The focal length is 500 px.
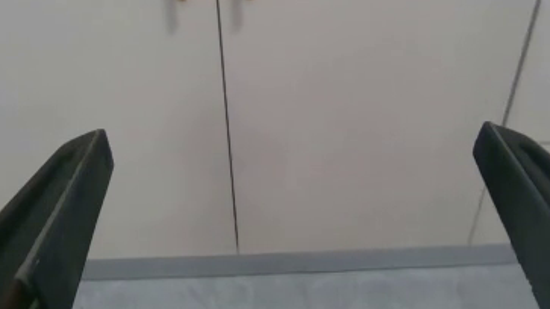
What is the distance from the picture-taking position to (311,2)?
2.065ft

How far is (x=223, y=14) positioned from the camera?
633 mm

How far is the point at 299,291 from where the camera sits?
0.973 m

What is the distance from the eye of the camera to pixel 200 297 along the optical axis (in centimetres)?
96.2

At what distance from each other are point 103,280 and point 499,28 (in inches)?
32.99

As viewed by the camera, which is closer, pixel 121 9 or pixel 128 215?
pixel 121 9

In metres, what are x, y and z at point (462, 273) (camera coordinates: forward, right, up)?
(0.997, 0.383, -0.242)

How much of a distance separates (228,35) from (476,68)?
350 millimetres

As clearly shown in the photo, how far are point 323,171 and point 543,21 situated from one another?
369 millimetres

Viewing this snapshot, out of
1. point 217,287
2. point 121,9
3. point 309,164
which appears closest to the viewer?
point 121,9

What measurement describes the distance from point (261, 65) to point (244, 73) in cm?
2.6

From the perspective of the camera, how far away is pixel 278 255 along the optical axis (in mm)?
910

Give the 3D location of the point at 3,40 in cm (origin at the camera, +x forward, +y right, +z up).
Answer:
(63.9, -35.8, 15.2)

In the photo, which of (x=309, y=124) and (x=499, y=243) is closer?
(x=309, y=124)

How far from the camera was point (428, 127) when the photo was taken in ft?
2.466

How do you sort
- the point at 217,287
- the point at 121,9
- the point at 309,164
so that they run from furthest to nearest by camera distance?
the point at 217,287, the point at 309,164, the point at 121,9

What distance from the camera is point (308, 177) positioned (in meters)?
0.799

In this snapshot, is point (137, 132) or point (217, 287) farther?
point (217, 287)

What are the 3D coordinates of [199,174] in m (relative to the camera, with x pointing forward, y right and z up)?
(0.785, -0.120, -0.033)

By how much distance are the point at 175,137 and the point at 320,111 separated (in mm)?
221

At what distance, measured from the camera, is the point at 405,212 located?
85.5 cm

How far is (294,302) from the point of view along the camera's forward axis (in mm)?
954

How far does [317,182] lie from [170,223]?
26.4 centimetres
